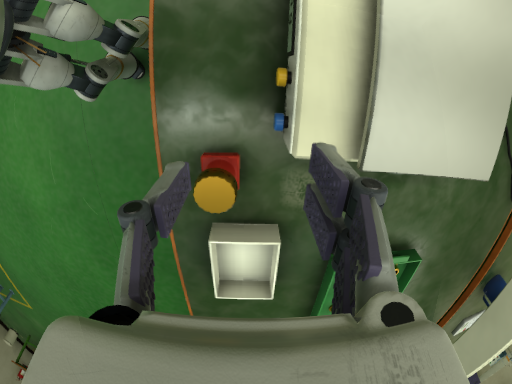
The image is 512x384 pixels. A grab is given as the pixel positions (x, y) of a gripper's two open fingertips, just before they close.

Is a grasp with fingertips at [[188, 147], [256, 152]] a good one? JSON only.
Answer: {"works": false, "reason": "slips"}

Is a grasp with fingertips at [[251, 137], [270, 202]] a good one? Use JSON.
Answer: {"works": false, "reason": "misses"}

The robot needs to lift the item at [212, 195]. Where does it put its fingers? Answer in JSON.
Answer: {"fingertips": [[189, 172], [247, 188]]}

